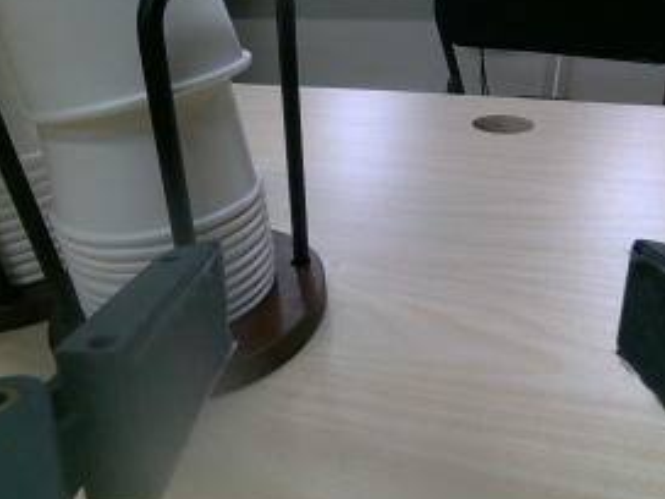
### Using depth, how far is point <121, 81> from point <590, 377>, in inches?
6.9 in

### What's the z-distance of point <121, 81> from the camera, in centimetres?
15.5 cm

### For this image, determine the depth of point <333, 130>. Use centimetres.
42.9 cm

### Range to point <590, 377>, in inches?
7.0 in

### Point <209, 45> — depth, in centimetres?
16.7 cm

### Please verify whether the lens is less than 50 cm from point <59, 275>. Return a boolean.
True

